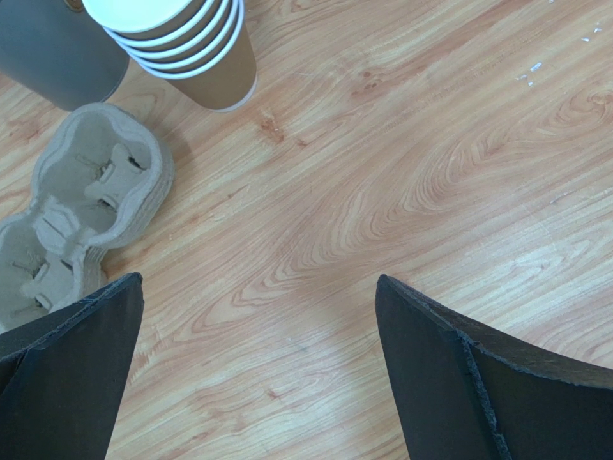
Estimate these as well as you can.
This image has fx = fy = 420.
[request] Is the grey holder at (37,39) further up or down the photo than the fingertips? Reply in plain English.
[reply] The grey holder at (37,39) is further up in the photo.
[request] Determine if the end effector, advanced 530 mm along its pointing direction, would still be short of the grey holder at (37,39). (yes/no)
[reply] no
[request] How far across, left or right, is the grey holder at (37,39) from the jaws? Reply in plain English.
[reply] The TCP must translate sideways to align with the grey holder at (37,39), by 174 mm left.
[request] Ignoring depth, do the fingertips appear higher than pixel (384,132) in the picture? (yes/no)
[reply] No.
